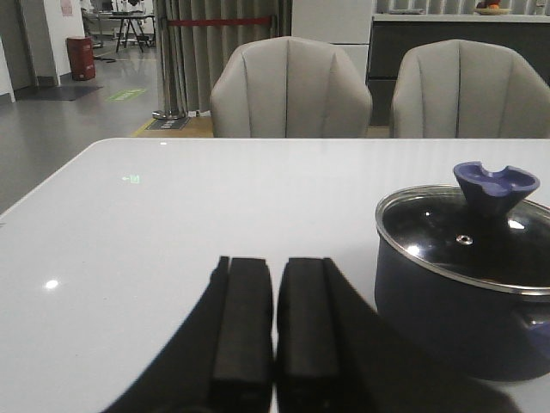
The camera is 26.1 centimeters above the table.
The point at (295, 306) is 20.1 centimeters above the table.
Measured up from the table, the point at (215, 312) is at 20.3 centimeters.
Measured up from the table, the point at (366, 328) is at 20.5 centimeters.
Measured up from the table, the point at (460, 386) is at 20.8 centimeters.
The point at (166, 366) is 20.6 centimeters above the table.
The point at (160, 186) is 0.0 centimeters above the table.
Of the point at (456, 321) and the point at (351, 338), the point at (351, 338) is higher.
